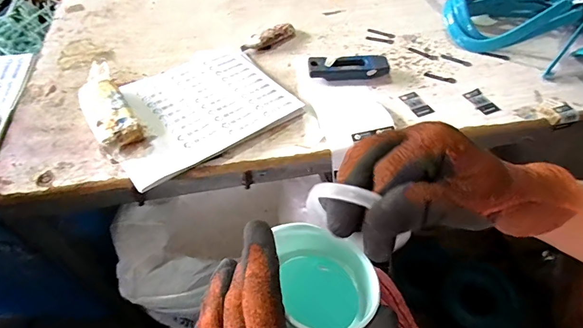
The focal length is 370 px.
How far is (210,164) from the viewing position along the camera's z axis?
0.497m

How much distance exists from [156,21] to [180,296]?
0.528m

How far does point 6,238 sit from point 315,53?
0.591 metres

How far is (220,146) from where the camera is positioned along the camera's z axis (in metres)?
0.509

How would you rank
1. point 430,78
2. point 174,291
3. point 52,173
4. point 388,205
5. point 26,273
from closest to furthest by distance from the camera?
point 388,205
point 52,173
point 174,291
point 430,78
point 26,273

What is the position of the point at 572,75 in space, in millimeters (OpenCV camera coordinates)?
(495, -156, 635)

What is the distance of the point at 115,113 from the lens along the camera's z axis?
1.673 ft

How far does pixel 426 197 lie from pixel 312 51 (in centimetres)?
54.8

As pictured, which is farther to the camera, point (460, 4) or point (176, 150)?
point (460, 4)

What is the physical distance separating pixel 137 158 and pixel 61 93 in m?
0.216

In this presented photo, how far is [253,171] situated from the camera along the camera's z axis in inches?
20.69

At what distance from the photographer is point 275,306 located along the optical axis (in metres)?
0.190

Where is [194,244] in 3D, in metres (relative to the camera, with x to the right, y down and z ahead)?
(-0.179, 0.148, 0.692)

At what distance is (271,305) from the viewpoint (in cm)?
18.8

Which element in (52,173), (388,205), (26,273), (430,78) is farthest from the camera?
(26,273)

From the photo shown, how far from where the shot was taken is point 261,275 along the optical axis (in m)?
0.194

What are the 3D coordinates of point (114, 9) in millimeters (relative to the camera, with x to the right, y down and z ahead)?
(-359, -315, 768)

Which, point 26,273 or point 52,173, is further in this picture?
point 26,273

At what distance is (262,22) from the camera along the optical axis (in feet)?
2.455

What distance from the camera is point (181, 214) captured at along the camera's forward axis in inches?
27.11

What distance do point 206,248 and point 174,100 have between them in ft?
0.937

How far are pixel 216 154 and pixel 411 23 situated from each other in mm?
507

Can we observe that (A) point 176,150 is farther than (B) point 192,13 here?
No
